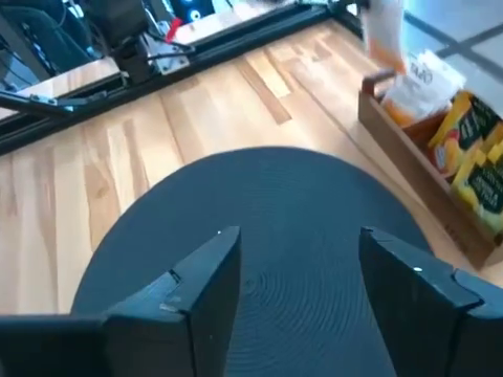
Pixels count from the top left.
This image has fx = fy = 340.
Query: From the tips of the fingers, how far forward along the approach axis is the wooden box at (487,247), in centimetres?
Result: about 16.1 cm
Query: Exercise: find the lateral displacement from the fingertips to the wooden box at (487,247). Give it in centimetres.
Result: 17.3 cm right
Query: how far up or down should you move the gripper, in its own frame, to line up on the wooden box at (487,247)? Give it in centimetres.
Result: 9.7 cm down
